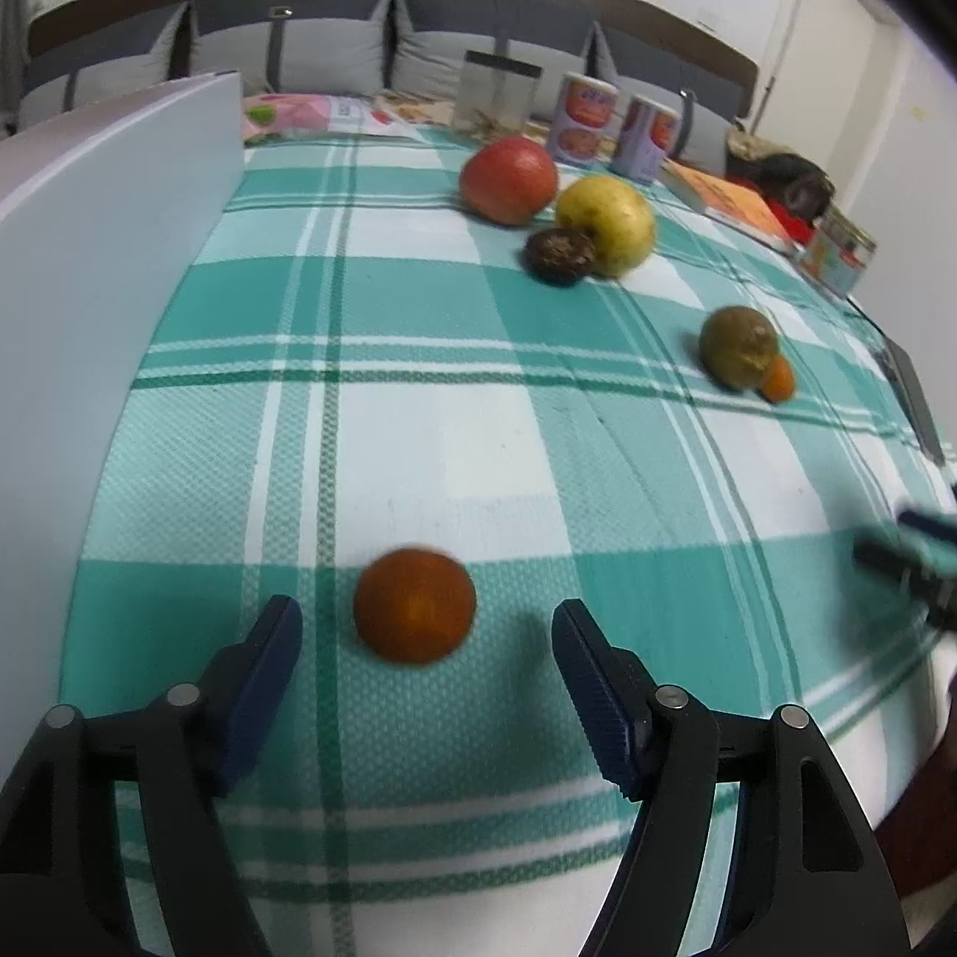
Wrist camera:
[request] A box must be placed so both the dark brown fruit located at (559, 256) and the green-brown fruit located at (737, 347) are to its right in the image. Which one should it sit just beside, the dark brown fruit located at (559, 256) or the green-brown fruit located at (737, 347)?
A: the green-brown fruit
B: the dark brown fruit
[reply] B
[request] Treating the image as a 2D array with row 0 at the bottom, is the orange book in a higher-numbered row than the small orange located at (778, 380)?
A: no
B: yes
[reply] B
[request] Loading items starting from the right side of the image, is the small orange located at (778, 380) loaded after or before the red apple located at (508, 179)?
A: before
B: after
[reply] A
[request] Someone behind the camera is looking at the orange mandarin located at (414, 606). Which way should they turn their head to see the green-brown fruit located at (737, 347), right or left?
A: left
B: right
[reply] B
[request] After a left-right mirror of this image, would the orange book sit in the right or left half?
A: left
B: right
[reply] A
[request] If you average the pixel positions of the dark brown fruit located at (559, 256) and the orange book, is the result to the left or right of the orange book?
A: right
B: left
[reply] B
